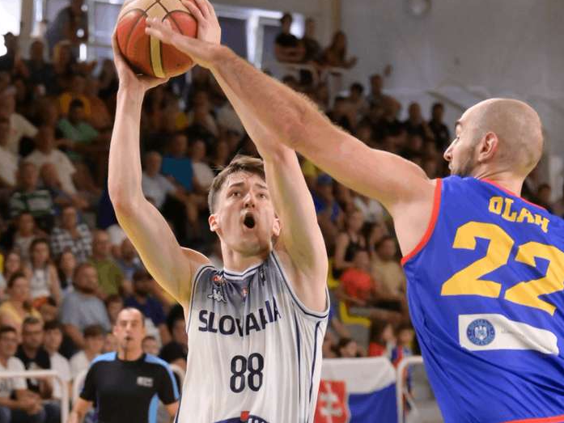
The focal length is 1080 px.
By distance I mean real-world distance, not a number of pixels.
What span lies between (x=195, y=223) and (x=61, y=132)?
1.84m

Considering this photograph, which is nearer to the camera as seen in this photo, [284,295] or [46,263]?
[284,295]

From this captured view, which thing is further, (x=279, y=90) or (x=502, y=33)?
(x=502, y=33)

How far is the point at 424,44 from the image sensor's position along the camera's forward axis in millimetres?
17953

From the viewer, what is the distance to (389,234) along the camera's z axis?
41.4 ft

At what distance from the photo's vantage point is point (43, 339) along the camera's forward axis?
339 inches

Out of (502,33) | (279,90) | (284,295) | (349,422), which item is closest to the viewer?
(279,90)

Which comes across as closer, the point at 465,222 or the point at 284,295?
the point at 465,222

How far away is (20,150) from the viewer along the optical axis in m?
11.1

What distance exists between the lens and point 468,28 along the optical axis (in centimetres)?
1767

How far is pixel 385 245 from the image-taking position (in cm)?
1157

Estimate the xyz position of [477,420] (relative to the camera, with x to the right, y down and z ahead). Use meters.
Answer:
(0.52, 0.55, 2.84)

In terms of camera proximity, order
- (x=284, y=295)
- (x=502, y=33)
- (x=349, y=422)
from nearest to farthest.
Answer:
(x=284, y=295) < (x=349, y=422) < (x=502, y=33)

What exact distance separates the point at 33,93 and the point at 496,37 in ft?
27.9

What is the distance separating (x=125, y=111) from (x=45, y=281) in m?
5.98

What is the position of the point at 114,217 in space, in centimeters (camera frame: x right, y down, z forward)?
(-165, 6, 1067)

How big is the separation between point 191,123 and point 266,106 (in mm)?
10089

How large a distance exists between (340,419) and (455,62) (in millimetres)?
10482

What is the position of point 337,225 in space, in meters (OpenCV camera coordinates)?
(0.61, 0.15, 11.93)

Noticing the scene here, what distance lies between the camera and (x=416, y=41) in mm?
18019

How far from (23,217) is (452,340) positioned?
7456 millimetres

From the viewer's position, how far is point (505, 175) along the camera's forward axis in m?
3.06

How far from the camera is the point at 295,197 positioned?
345 centimetres
